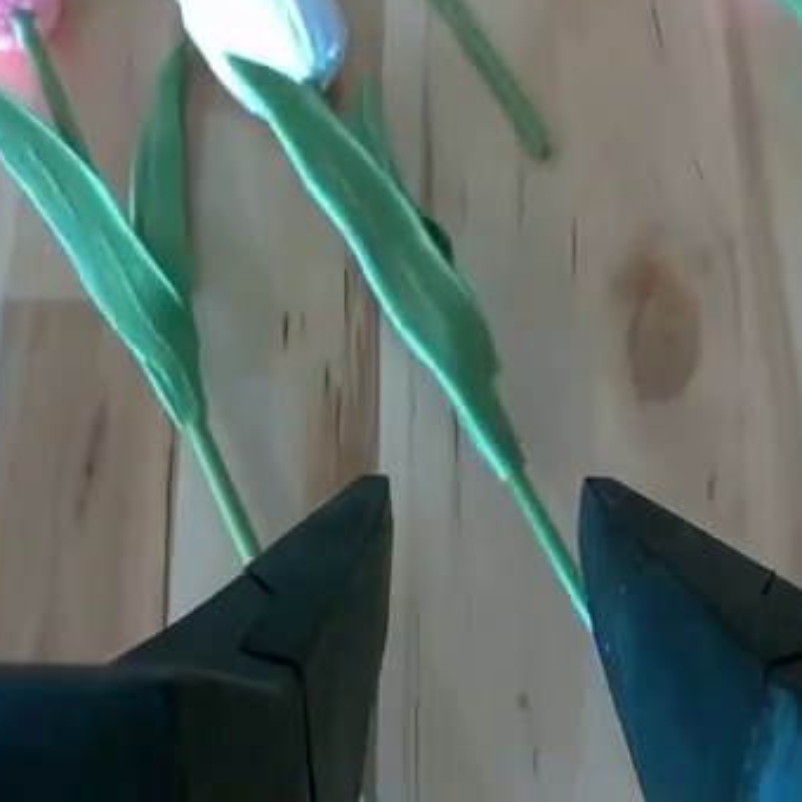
Prompt: Figure out the distance from the fingertips to the white tulip at 255,10.
[1] 0.065 meters [2] 0.035 meters [3] 0.120 meters
Response: [3] 0.120 meters

